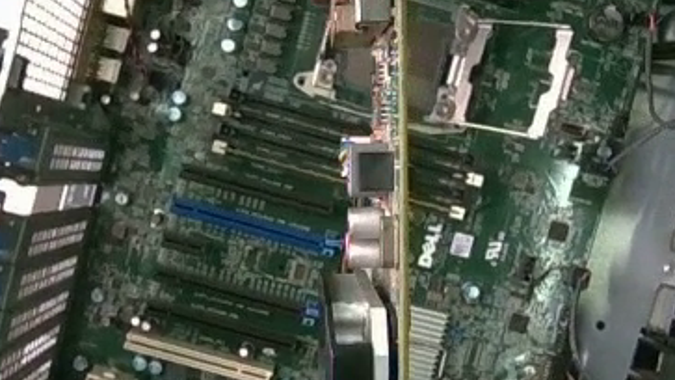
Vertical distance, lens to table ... 44.3 centimeters
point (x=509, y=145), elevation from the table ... 1.5 centimeters
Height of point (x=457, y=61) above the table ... 2.2 centimeters
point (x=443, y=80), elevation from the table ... 1.8 centimeters
